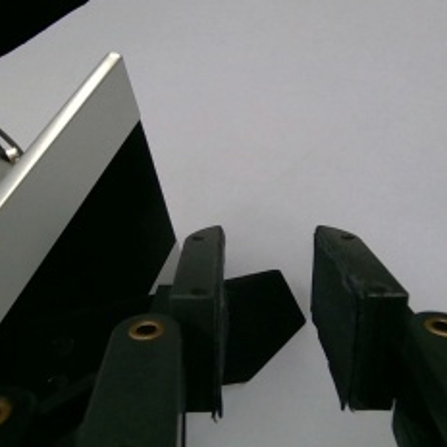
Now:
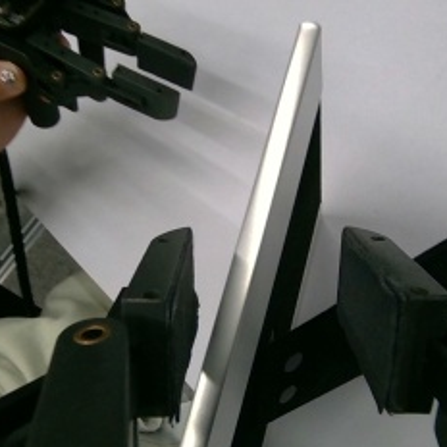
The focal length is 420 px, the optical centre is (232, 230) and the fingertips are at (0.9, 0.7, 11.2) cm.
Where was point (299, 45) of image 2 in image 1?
[103, 66]
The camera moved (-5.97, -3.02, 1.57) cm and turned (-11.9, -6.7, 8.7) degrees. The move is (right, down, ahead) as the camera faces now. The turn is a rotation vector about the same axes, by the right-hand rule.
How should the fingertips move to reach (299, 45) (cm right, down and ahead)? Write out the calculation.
Same point in image 1: (103, 66)
Lens distortion: small
Corrected for the turn = (103, 66) rotated by (11.9, 6.7, -8.7) degrees = (113, -17)
Disparity in x = 113 - 299 = -186 px
Pixels from centre = 113 - 232 = -119 px
Depth = (focal length * move right - pixels from centre * move ahead) / disparity = (420 * (-5.97) - (-119) * 1.57) / (-186) = (-2507.4 - (-186.83)) / (-186) = -2320.57 / (-186) = 12.5 cm
Right of the camera = (x - centre x) * depth / focal length = (299 - 232) * 12.5 / 420 = 2.0 cm
Down from the camera = (y - centre y) * depth / focal length = (45 - 230) * 12.5 / 420 = -5.5 cm
Offset = (right, down, depth) - fingertips = (2.0, -5.5, 12.5) - (0.9, 0.7, 11.2) = (1.1, -6.2, 1.3) cm
Would the fingertips close on that exact spot? no
